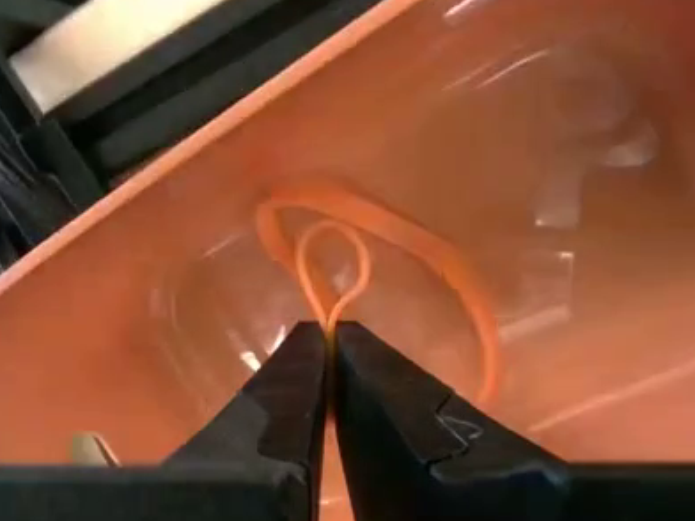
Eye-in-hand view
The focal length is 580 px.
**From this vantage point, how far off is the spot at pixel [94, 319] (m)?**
0.132

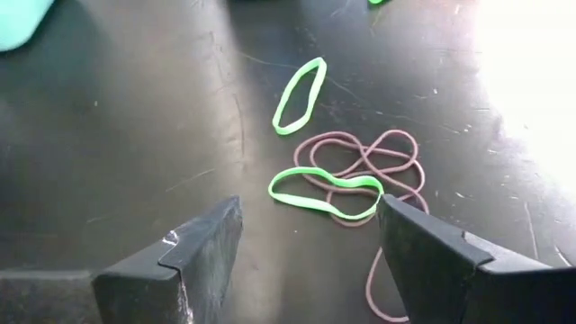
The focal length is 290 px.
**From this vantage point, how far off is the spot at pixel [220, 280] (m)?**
0.084

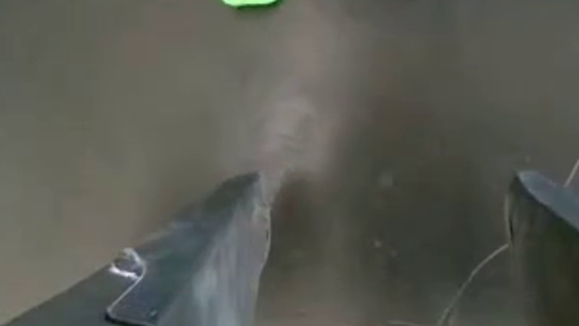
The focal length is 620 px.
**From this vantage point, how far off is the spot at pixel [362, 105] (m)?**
0.141

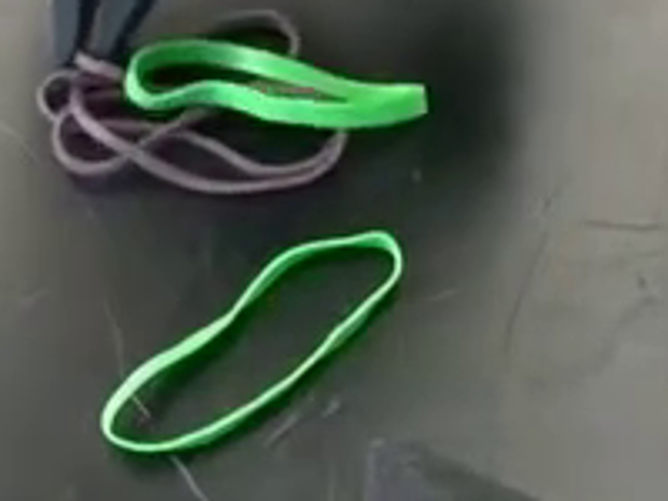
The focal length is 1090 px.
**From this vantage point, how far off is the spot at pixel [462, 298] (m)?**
0.253

